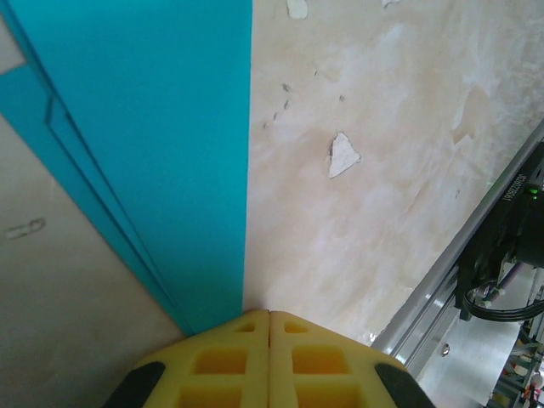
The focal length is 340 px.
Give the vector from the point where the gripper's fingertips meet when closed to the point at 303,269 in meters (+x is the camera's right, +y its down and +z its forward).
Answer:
(0.010, -0.015, 0.008)

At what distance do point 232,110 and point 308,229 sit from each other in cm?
4.4

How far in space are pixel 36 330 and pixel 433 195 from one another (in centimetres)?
16.0

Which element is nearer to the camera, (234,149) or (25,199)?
(25,199)

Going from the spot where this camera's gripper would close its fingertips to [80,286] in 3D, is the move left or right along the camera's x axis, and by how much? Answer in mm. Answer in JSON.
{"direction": "left", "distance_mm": 33}

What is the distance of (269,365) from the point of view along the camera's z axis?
0.209ft

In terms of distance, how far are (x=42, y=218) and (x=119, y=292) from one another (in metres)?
0.020

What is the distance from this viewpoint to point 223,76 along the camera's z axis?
65 millimetres

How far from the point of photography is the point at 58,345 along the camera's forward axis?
0.057 meters

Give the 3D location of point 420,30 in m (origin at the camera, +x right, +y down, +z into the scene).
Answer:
(0.052, -0.060, 0.112)

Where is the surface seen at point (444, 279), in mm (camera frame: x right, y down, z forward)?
(114, 46, 212)

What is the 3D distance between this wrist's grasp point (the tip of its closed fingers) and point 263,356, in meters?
0.027

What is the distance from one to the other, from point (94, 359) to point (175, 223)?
2.9 cm

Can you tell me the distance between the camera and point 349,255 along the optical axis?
0.390 feet

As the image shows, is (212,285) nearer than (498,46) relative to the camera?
Yes

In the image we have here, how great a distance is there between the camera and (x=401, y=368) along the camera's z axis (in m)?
0.063

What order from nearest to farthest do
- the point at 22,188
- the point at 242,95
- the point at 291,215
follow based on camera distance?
the point at 22,188 < the point at 242,95 < the point at 291,215

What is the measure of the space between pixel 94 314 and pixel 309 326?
47 millimetres

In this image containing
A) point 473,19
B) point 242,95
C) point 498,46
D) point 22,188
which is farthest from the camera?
point 498,46

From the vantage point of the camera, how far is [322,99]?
0.087 metres

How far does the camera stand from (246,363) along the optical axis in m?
0.066

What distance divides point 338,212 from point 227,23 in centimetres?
6.5

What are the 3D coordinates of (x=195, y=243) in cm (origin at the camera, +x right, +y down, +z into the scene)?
(-1.5, 0.8, 7.0)

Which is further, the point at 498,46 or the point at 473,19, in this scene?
the point at 498,46

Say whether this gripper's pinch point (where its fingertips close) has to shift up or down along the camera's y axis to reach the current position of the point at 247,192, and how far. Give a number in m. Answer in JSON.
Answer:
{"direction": "up", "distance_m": 0.038}

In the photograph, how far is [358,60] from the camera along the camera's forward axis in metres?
0.093

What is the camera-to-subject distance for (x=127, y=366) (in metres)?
0.068
